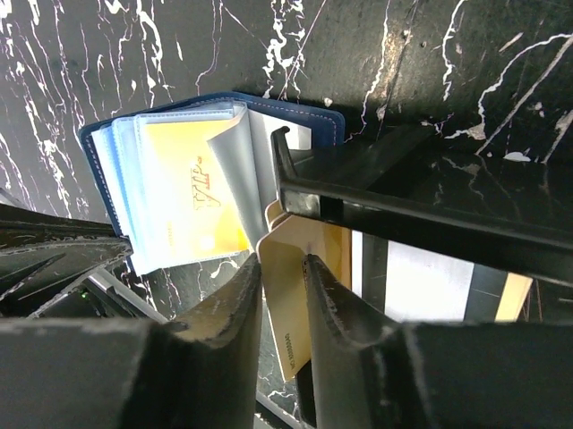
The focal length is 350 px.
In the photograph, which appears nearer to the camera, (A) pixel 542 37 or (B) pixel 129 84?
(A) pixel 542 37

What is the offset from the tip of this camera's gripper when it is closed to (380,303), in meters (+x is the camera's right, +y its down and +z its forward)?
(0.052, 0.028, 0.045)

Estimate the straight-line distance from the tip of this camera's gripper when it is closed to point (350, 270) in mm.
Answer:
48

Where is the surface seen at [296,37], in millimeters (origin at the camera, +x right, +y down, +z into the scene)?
(3, -83, 161)

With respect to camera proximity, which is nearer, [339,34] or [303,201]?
[303,201]

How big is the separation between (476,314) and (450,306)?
1.2 cm

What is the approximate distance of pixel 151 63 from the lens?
22.5 centimetres

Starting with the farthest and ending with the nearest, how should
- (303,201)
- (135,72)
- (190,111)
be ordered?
(135,72)
(190,111)
(303,201)

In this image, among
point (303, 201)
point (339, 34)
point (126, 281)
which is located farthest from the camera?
point (126, 281)

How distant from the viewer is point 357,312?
0.086m

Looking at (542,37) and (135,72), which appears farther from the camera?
(135,72)

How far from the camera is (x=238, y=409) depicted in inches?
2.96

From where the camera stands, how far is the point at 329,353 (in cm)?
7.1

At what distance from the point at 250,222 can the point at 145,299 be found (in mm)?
282

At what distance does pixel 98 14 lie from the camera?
0.234 metres

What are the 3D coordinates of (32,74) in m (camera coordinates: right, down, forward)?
(-0.241, -0.135, 0.325)

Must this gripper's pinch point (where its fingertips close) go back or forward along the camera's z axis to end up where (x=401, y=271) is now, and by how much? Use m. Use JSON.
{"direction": "forward", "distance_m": 0.029}

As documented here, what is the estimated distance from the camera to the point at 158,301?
38.7 cm

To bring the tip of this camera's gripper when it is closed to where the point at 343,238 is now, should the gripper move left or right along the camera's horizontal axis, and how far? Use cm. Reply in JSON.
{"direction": "right", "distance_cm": 2.7}

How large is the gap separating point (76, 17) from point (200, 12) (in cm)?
12.9

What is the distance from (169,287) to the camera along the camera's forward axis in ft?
1.165

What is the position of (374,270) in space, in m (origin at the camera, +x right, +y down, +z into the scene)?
(0.044, 0.027, 0.184)

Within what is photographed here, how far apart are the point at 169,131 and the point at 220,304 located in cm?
10.7

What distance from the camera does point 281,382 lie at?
0.307 meters

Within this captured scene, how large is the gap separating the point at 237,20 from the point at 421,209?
14.5 cm

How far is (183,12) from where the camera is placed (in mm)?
192

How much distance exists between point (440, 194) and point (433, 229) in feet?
0.065
